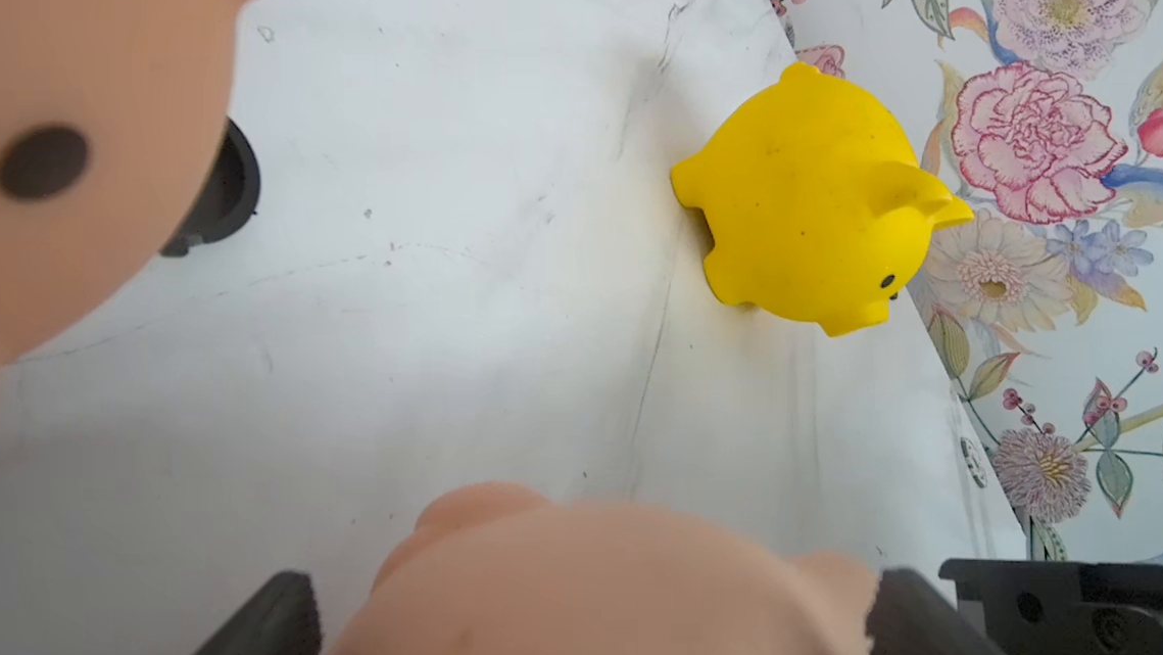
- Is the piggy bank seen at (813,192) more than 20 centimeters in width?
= nope
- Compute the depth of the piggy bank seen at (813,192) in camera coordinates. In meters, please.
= 0.296
